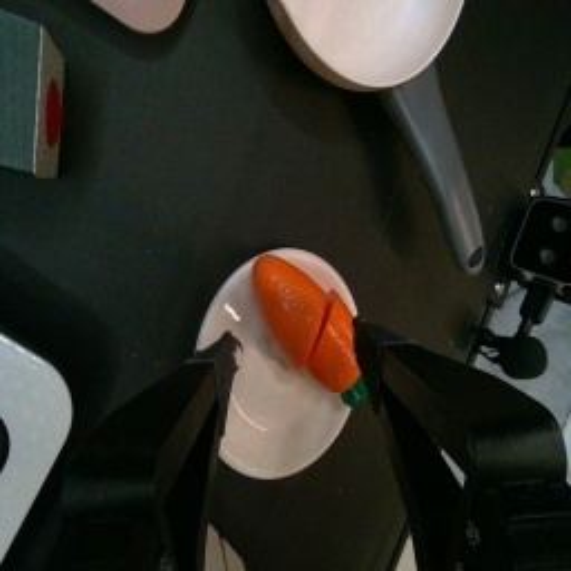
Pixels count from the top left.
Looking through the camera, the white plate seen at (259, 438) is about 20.1 cm away.
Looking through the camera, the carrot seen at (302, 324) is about 17.8 cm away.
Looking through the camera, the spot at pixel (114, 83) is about 16.1 cm away.
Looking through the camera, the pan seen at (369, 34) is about 19.2 cm away.
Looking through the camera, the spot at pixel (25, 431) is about 13.0 cm away.
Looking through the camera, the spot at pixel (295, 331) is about 17.9 cm away.
